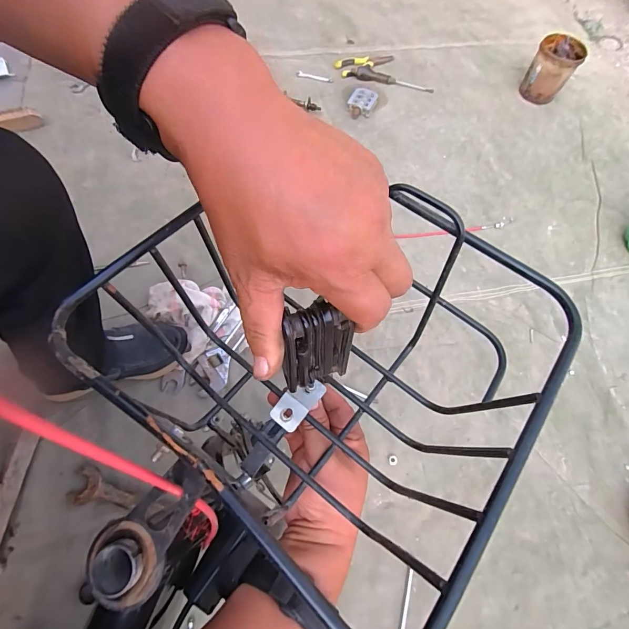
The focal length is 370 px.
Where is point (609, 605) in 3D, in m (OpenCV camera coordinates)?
(0.474, 0.467, 0.591)

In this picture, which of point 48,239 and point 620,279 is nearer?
point 48,239

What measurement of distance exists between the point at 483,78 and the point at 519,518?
1177 millimetres

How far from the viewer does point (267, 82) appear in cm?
17.4

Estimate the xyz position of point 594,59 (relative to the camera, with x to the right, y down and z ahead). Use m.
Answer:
(0.899, -0.821, 1.182)

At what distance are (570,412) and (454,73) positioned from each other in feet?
3.300

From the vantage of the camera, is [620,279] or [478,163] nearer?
[620,279]

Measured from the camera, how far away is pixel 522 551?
24.14 inches

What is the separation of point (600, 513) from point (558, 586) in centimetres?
14.7

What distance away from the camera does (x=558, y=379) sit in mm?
217

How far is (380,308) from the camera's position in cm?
19.2

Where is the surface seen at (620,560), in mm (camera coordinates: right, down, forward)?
(515, 414, 618)

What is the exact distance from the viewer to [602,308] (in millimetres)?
815

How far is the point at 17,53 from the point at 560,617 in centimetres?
171.2

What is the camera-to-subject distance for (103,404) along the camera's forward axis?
0.661 meters

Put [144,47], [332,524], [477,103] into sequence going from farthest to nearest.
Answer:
[477,103]
[332,524]
[144,47]

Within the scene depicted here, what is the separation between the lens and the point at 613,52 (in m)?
1.208

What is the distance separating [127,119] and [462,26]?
1.444 m

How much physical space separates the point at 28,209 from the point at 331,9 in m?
1.243

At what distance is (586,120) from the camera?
103.6cm

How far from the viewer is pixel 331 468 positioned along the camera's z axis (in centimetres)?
30.2

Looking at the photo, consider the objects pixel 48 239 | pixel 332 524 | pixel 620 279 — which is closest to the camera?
pixel 332 524

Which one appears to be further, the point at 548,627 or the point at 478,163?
the point at 478,163
